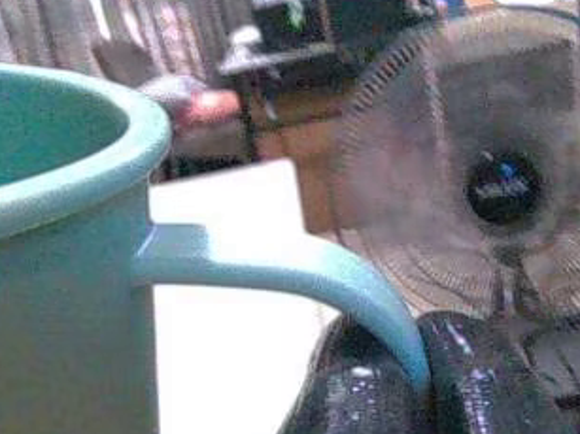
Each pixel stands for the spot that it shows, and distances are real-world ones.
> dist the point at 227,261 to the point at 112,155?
Approx. 1.7 centimetres.
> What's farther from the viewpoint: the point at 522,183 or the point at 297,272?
The point at 522,183.
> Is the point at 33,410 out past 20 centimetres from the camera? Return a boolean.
False
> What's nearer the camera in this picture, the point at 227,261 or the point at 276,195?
The point at 227,261.
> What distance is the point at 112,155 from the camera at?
Approx. 8.8 centimetres.
